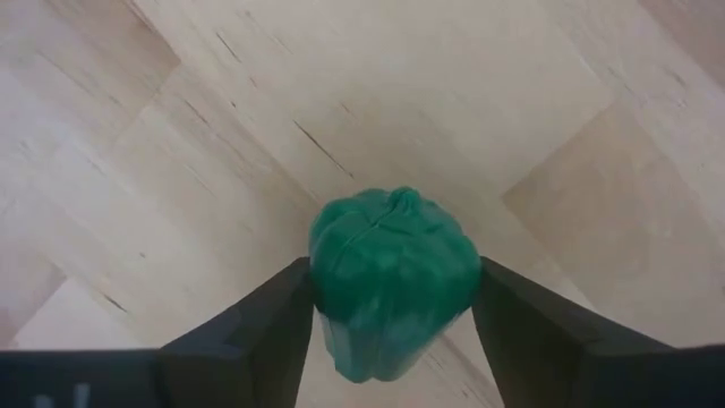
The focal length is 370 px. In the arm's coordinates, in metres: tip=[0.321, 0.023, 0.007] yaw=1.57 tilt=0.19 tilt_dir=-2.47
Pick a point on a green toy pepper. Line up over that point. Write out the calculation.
Green toy pepper: at (393, 256)
Spot straight below the gripper: (395, 268)
Offset right in the image: about 0.000 m
Offset up in the image: about 0.012 m
Image right, in the arm's axes = (cos(yaw), sin(yaw)) = (cos(1.57), sin(1.57)) = (0.001, 1.000)
Image up, in the arm's axes = (-sin(yaw), cos(yaw)) = (-1.000, 0.001)
Move = offset right * image right + offset up * image up = 0.000 * (0.001, 1.000) + 0.012 * (-1.000, 0.001) = (-0.012, 0.000) m
New position = tip + move = (0.321, 0.023) + (-0.012, 0.000) = (0.309, 0.023) m
Length of the move = sqrt((-0.012)^2 + 0.000^2) = 0.012 m
Lined up before moving (within 0.02 m)? 0.012 < 0.02, so yes
